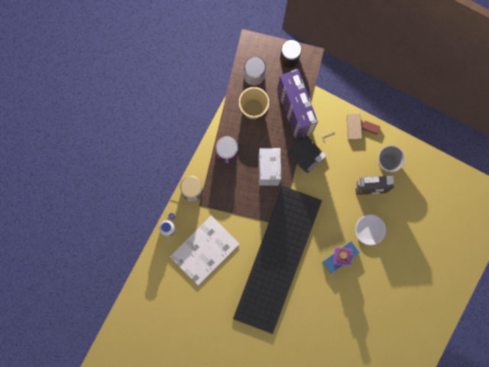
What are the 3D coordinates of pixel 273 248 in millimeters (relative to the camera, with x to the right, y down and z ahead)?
(87, 196, 3482)

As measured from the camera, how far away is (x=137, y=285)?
3.484 metres

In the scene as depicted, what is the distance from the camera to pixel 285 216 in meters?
3.492

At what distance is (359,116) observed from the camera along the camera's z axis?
351.7 cm

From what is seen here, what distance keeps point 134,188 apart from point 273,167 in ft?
3.856

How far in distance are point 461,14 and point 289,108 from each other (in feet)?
1.861

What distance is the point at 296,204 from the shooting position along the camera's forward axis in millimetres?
3497

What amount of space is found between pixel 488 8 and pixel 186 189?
5.715ft

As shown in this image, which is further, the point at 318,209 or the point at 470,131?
the point at 470,131

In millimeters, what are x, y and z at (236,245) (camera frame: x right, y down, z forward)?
(-24, 189, 3488)

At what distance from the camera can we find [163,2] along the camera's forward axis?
449.5 centimetres

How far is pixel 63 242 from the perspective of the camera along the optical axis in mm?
4389

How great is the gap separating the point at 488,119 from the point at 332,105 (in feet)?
3.026

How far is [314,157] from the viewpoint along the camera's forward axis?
3502mm

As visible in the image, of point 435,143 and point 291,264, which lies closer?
point 291,264

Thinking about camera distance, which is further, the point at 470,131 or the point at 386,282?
the point at 470,131

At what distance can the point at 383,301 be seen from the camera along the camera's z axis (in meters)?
3.488
